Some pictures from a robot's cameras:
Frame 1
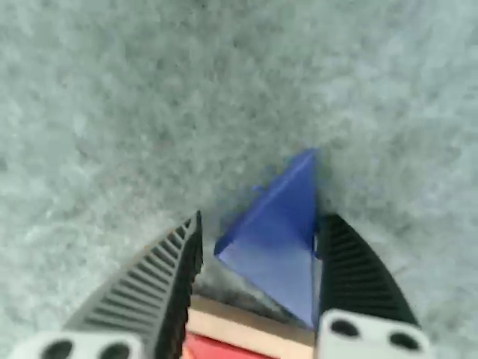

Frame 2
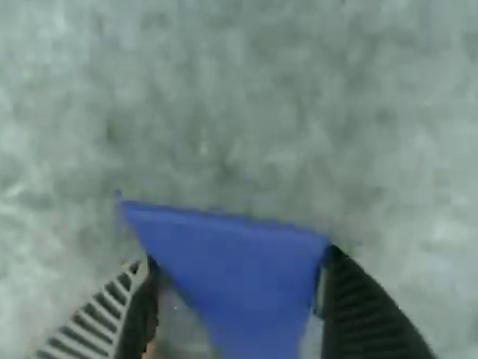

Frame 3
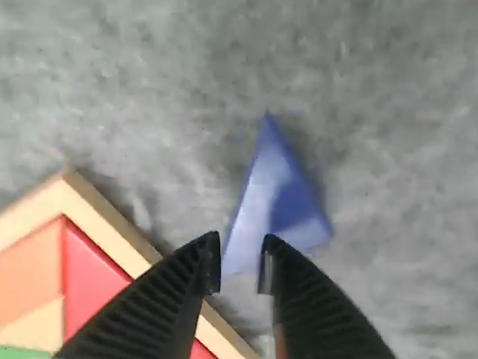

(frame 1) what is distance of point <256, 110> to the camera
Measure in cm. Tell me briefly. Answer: That's 11.5 cm.
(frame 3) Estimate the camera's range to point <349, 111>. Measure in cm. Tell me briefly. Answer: That's 12.1 cm.
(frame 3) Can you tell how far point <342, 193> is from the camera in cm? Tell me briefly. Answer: I'd say 13.3 cm.
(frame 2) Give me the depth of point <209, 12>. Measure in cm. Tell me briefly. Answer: The depth is 10.4 cm.
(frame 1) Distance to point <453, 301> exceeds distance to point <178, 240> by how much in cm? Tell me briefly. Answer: Estimated 2.5 cm.
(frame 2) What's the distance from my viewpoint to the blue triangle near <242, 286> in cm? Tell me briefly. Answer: The depth is 11.6 cm.
